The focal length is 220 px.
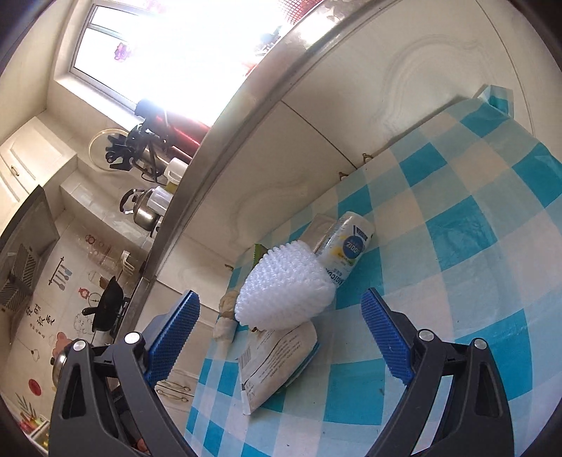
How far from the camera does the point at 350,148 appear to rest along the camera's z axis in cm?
31.3

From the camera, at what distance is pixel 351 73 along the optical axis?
0.226 m

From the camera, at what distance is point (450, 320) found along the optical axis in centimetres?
10.9

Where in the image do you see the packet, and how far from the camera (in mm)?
(277, 358), 187 mm

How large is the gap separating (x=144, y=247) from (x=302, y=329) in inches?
45.84

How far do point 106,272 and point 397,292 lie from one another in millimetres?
1482

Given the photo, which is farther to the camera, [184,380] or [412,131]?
[184,380]

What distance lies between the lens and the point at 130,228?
3.342ft

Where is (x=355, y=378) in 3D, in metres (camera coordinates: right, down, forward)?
(0.060, 0.119, 0.141)

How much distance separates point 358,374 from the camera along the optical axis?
14.3cm

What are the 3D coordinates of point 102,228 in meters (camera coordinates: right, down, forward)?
(-1.063, -0.026, 0.958)

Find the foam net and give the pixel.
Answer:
(284, 288)

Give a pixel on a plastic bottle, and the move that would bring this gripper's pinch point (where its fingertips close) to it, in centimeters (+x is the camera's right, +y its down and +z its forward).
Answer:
(347, 246), offset (6.2, -2.4, 7.3)

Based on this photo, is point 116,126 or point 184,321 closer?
point 184,321

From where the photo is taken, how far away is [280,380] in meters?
0.173

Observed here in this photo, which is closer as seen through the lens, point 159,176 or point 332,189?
point 332,189

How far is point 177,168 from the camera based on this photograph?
0.638m

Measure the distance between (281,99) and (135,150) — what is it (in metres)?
0.835

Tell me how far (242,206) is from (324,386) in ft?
1.165

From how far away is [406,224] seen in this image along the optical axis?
0.192m
